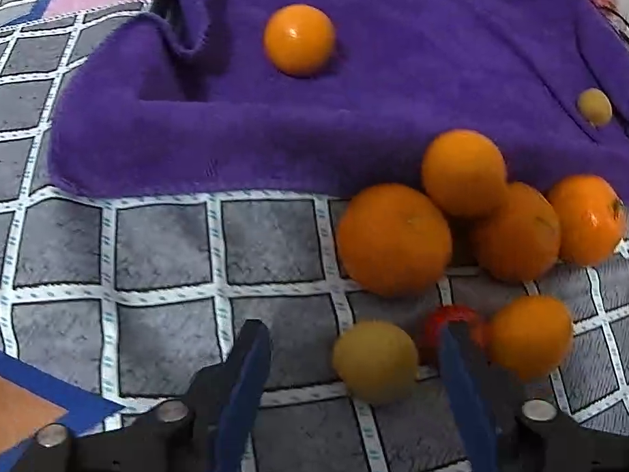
If this photo were printed as a transparency, would the purple towel located at [449, 35] appear on the right or left when viewed face-up?
Answer:
right
To stack the oval orange fruit located at [590, 210] on top of the yellow-green round fruit located at [374, 358], which way across the picture must the oval orange fruit located at [590, 210] be moved, right or left?
Answer:
left
If something were placed exactly halfway between the oval orange fruit located at [590, 210] and the yellow-green round fruit located at [374, 358], would it appear to the left of the oval orange fruit located at [590, 210]?
Answer:
yes
